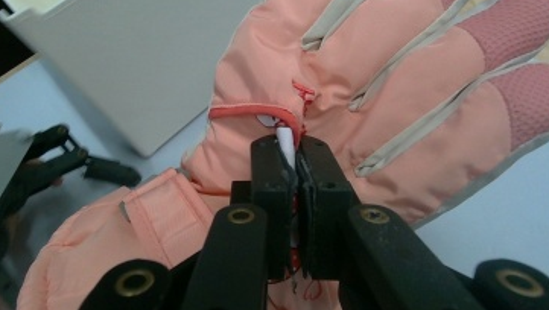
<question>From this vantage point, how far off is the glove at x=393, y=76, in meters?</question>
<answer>It's roughly 0.106m from the lens.</answer>
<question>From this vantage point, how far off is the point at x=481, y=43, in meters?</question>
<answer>It's roughly 0.097m from the lens.</answer>
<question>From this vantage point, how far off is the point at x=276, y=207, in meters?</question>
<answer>It's roughly 0.078m from the lens.</answer>
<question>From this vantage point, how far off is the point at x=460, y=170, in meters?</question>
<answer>It's roughly 0.096m from the lens.</answer>
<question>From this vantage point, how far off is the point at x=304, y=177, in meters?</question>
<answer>It's roughly 0.089m from the lens.</answer>
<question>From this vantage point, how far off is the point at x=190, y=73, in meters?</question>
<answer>It's roughly 0.254m from the lens.</answer>
